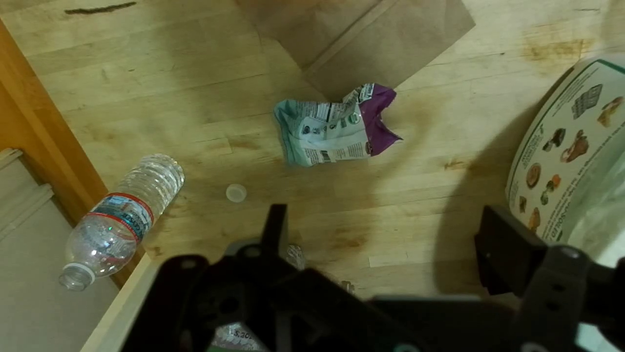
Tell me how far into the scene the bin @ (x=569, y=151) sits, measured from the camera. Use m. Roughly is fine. Along the camera's viewing axis, the bin @ (x=569, y=151) is 0.33 m out.
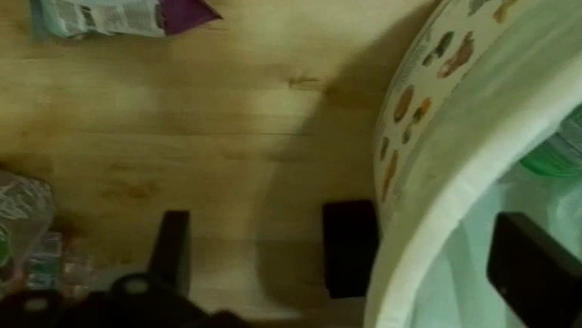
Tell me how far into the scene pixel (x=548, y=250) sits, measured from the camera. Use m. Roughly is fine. Along the camera's viewing axis, pixel (x=548, y=250) is 0.14 m out.
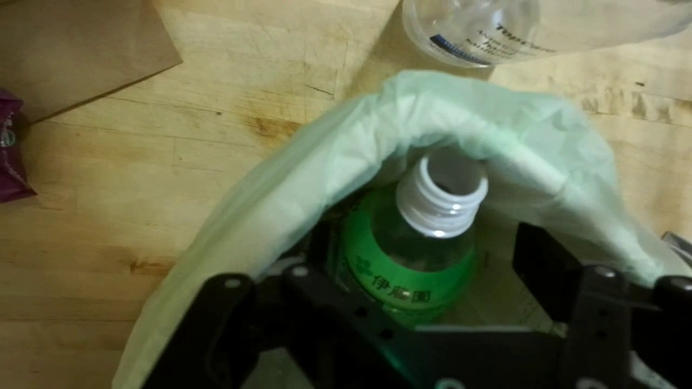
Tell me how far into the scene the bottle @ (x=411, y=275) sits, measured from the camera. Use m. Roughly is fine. Along the camera's viewing axis, the bottle @ (x=411, y=275) is 0.15 m out.
